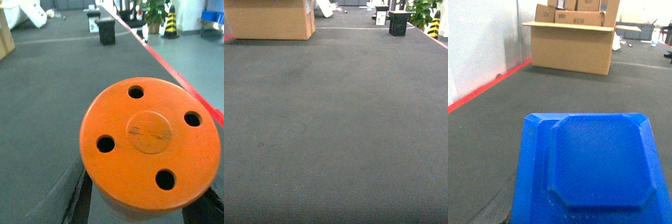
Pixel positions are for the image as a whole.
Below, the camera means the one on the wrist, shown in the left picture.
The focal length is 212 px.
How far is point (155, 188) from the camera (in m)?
0.063
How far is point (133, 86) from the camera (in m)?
0.071
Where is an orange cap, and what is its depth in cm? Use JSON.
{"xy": [150, 143], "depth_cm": 6.4}
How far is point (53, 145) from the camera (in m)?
0.493
